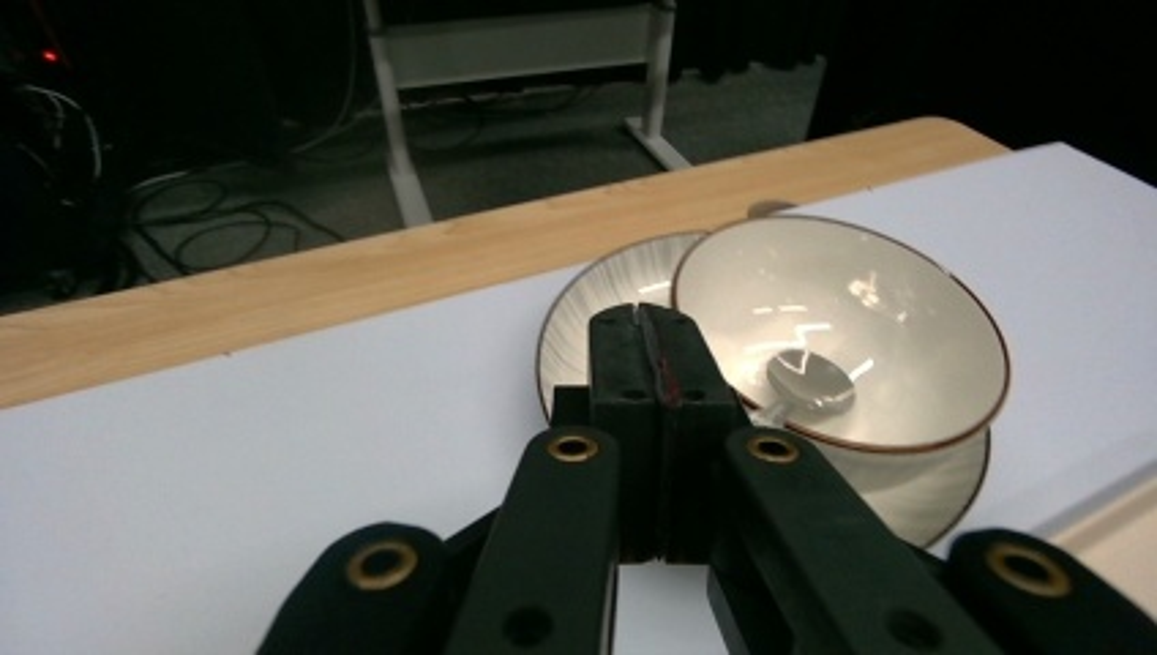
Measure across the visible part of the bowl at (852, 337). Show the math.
True size ~ 11.4 cm
Opposite edges: (675, 276), (1005, 391)
Size in pixels = sqrt((1005 - 675)**2 + (391 - 276)**2) = 349 px
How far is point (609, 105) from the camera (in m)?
2.01
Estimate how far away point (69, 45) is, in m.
1.37
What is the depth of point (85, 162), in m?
1.40
